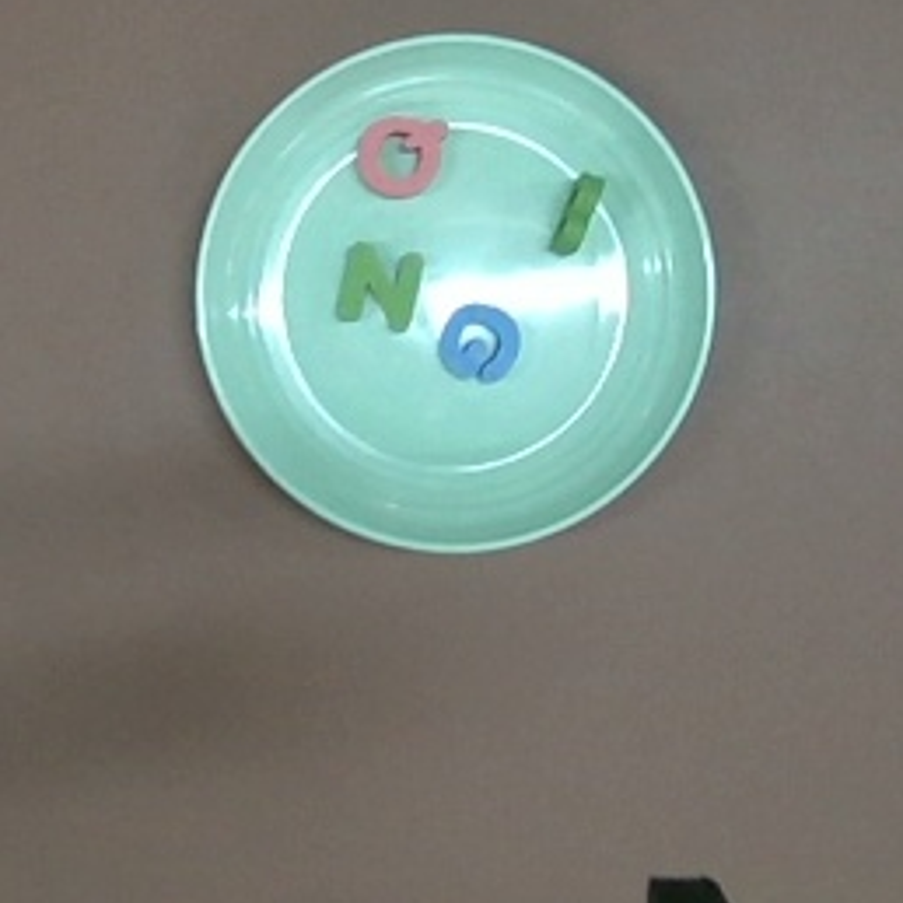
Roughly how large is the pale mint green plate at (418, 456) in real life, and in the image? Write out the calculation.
Actual size ~ 20.0 cm
Opposite edges: (273, 476), (639, 109)
Apparent size = sqrt((639 - 273)**2 + (476 - 109)**2) = 518 px
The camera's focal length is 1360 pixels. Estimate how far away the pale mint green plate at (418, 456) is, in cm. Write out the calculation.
Distance = focal length * actual size / apparent size = 1360 * 20.0 / 518 = 52.5 cm
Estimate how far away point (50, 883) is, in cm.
55.7
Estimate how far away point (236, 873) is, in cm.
55.3
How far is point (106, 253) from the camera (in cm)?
55.0
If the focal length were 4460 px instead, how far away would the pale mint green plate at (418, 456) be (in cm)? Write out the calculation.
Distance = focal length * actual size / apparent size = 4460 * 20.0 / 518 = 172.2 cm
